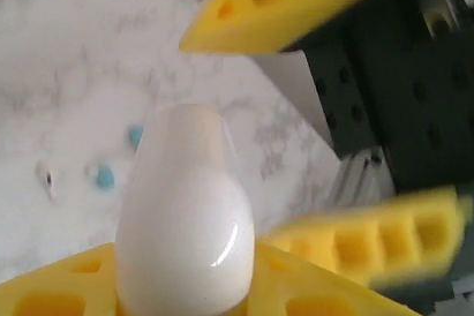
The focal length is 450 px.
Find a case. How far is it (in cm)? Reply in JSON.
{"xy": [183, 224], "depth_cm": 6.0}
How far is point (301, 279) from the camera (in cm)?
7.0
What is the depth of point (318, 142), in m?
0.70
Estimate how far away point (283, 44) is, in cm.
17.3
